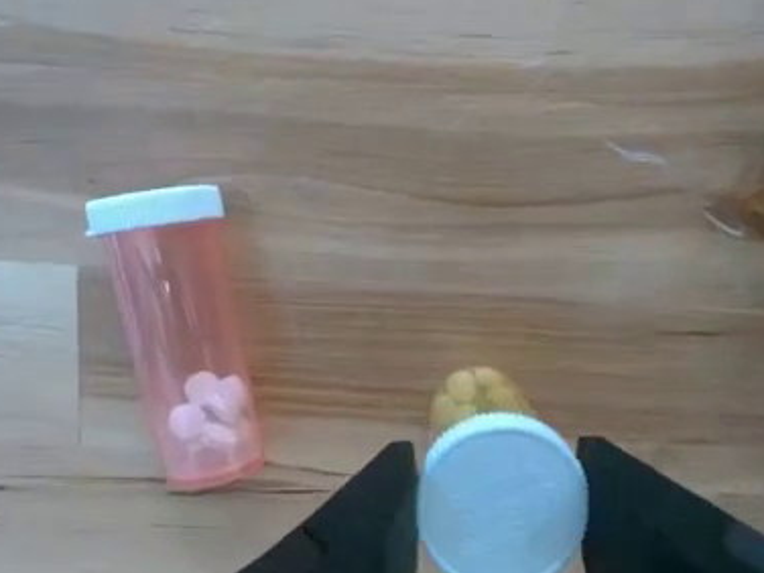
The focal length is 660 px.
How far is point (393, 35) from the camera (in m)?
0.149
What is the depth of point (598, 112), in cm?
15.1
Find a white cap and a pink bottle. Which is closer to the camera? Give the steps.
White cap: at (500, 504), depth ≈ 9.5 cm
Pink bottle: at (183, 336), depth ≈ 16.1 cm
Depths: 9.5 < 16.1
Closer to the camera: white cap
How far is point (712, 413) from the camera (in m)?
0.162
